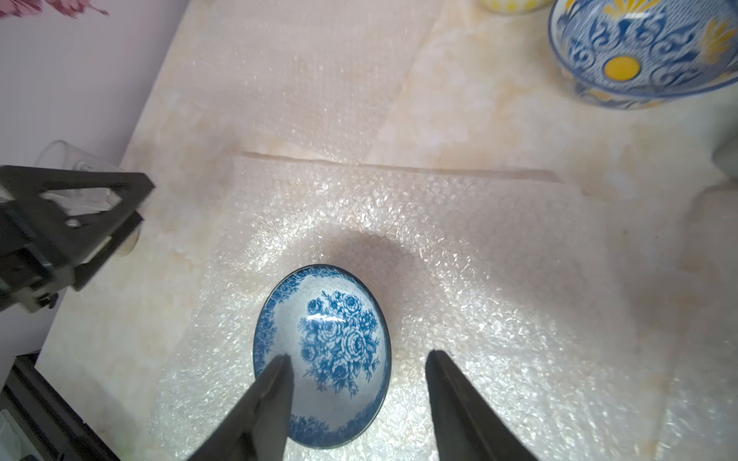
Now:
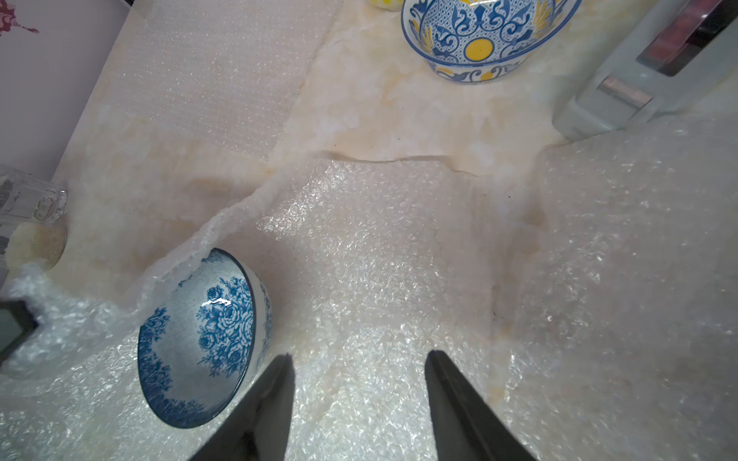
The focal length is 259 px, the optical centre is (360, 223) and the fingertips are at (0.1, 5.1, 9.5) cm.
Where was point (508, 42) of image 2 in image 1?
[660, 63]
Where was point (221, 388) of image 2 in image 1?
[334, 405]
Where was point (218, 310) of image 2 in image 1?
[317, 323]
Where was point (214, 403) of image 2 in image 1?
[338, 423]
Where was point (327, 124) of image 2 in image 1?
[430, 136]
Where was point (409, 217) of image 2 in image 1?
[533, 245]
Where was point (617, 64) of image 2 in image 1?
out of view
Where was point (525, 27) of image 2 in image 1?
[686, 47]
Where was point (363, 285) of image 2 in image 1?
[480, 311]
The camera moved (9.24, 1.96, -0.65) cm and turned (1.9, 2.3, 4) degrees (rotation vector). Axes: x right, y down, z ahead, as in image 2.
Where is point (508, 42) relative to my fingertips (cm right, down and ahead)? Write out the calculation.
Same point in image 1: (660, 63)
Lens distortion: small
Corrected for the turn = (660, 63) rotated by (-1.9, -2.3, -4) degrees = (620, 62)
Parallax in x = 620 - 508 = 112 px
Pixels from centre = 620 - 360 = 260 px
Depth = (focal length × move right - pixels from centre × move ahead) / parallax = (259 × 9.24 - 260 × (-0.65)) / 112 = (2393.16 - (-169)) / 112 = 2562.16 / 112 = 22.9 cm
Right of the camera ≈ 13.2 cm
Down from the camera ≈ -15.0 cm
From the fingertips = (right, down, depth) - fingertips = (13.2, -15.0, 22.9) - (0.1, 5.1, 9.5) = (13.1, -20.1, 13.4) cm
Between the fingers? no
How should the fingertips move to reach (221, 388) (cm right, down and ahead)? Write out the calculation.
Same point in image 1: (334, 405)
Lens distortion: small
Corrected for the turn = (334, 405) rotated by (-1.9, -2.3, -4) degrees = (336, 421)
Parallax in x = 336 - 221 = 115 px
Pixels from centre = 336 - 360 = -24 px
Depth = (focal length × move right - pixels from centre × move ahead) / parallax = (259 × 9.24 - (-24) × (-0.65)) / 115 = (2393.16 - 15.6) / 115 = 2377.56 / 115 = 20.7 cm
Right of the camera ≈ -11.2 cm
Down from the camera ≈ 12.4 cm
From the fingertips = (right, down, depth) - fingertips = (-11.2, 12.4, 20.7) - (0.1, 5.1, 9.5) = (-11.3, 7.3, 11.2) cm
Between the fingers? no
